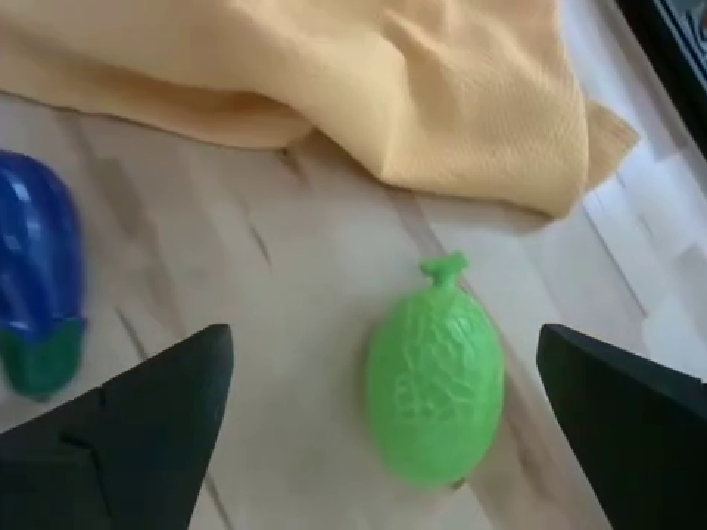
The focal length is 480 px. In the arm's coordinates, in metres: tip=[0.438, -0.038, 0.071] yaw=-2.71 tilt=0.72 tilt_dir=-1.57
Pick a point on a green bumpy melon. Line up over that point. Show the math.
Green bumpy melon: pixel (436, 354)
Going straight down, the gripper lands at: (308, 368)
Gap right in the image ~ 0.032 m
Gap up in the image ~ 0.003 m
Image right, in the arm's axes = (cos(yaw), sin(yaw)) = (cos(-2.71), sin(-2.71)) = (-0.908, -0.418)
Image up, in the arm's axes = (-sin(yaw), cos(yaw)) = (0.418, -0.908)
Move = gap right * image right + gap up * image up = 0.032 * (-0.908, -0.418) + 0.003 * (0.418, -0.908) = (-0.028, -0.016) m
Goal = tip + move = (0.438, -0.038) + (-0.028, -0.016) = (0.410, -0.054) m
Distance to move = sqrt((-0.028)**2 + (-0.016)**2) = 0.032 m
Lined up before the move (within 0.02 m)? 0.032 >= 0.02, so no
